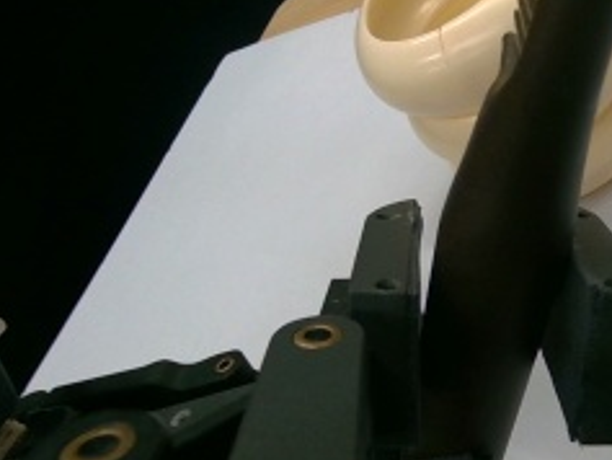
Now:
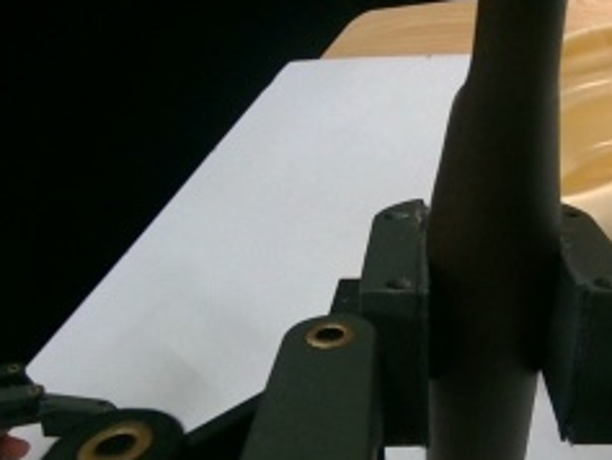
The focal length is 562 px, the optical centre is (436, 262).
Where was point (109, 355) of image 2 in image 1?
[105, 349]
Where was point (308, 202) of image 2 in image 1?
[265, 165]
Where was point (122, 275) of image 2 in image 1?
[105, 279]
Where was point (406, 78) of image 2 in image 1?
[337, 35]
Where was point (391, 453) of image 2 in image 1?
hidden
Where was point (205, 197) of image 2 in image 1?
[170, 191]
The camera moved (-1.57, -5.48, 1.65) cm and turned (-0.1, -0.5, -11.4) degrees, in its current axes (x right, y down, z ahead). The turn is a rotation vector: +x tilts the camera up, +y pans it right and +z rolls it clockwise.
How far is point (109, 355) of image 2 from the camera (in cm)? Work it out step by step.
Same point in image 1: (105, 349)
Lens distortion: small
Corrected for the turn = (105, 349) rotated by (0.1, 0.5, 11.4) degrees = (101, 281)
Disparity in y = 281 - 355 = -74 px
Pixels from centre = 281 - 262 = 19 px
Depth = (focal length * move down - pixels from centre * move ahead) / disparity = (562 * (-5.48) - 19 * 1.65) / (-74) = (-3079.76 - 31.35) / (-74) = -3111.11 / (-74) = 42.0 cm
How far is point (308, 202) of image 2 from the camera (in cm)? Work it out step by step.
Same point in image 1: (265, 165)
Lens distortion: small
Corrected for the turn = (265, 165) rotated by (0.1, 0.5, 11.4) degrees = (293, 133)
Disparity in y = 133 - 202 = -69 px
Pixels from centre = 133 - 262 = -129 px
Depth = (focal length * move down - pixels from centre * move ahead) / disparity = (562 * (-5.48) - (-129) * 1.65) / (-69) = (-3079.76 - (-212.85)) / (-69) = -2866.91 / (-69) = 41.5 cm
